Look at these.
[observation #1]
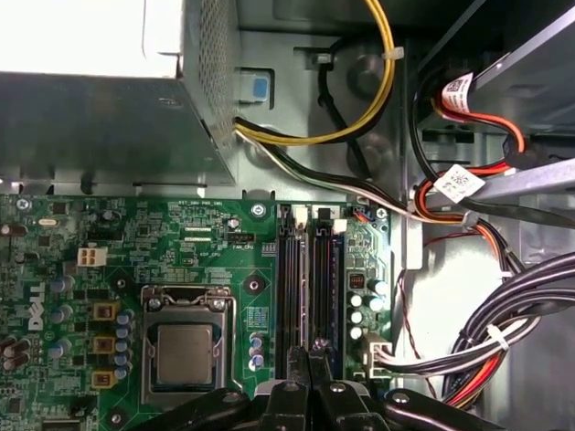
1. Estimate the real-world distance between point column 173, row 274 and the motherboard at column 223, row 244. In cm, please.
3.3 centimetres
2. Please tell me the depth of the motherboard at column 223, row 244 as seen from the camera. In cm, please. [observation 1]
20.9 centimetres
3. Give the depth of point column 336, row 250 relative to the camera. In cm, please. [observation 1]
19.9 centimetres
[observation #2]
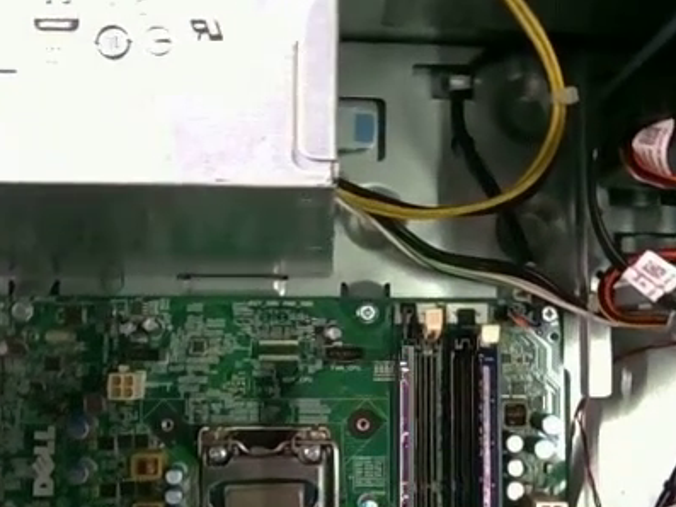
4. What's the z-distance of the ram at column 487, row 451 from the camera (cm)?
24.0 centimetres
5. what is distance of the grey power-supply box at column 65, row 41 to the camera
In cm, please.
12.9 centimetres
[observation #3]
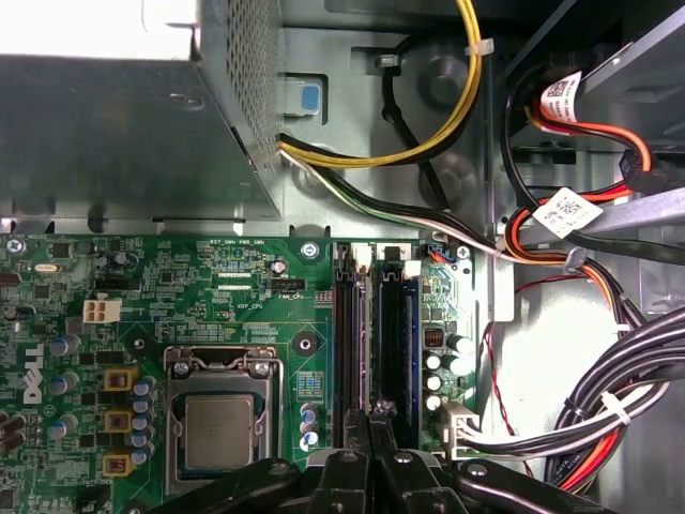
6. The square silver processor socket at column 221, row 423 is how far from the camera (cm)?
18.7 centimetres
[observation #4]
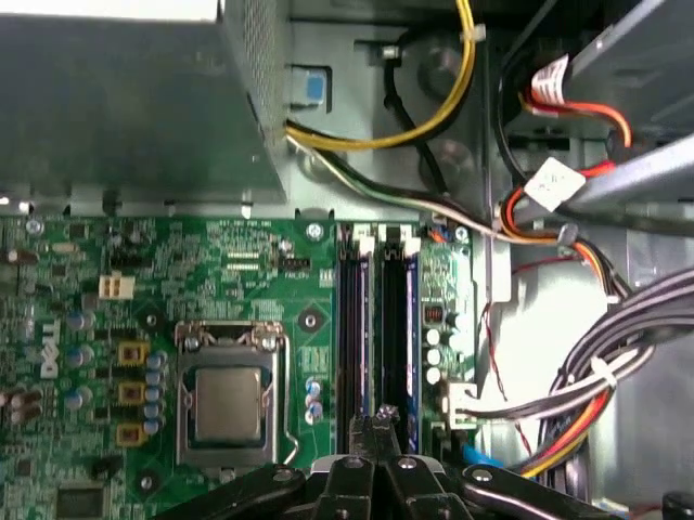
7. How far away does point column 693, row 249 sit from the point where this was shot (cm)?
16.3 centimetres
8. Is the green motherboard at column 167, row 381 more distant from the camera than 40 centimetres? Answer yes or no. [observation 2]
no
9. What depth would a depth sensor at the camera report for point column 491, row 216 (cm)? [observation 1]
19.7 centimetres
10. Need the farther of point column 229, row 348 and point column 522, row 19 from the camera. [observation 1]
point column 229, row 348
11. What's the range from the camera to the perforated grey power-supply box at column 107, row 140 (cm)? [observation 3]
9.0 centimetres
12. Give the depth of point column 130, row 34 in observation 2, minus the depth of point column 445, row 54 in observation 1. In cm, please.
-6.2 centimetres
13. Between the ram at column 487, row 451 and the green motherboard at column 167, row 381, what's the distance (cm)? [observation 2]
12.4 centimetres
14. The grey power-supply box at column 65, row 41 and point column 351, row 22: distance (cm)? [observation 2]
16.6 centimetres
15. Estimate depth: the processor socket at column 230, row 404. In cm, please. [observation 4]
19.7 centimetres
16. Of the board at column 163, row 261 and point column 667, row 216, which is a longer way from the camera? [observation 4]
the board at column 163, row 261
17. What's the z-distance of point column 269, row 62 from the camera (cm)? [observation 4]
13.4 centimetres
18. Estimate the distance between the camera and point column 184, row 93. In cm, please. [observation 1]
7.8 centimetres
